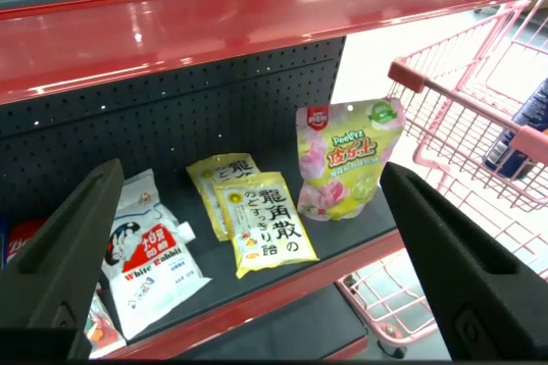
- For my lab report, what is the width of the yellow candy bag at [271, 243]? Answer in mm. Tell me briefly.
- Close to 120 millimetres.
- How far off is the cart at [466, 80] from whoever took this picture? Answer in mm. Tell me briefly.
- That's 765 millimetres.
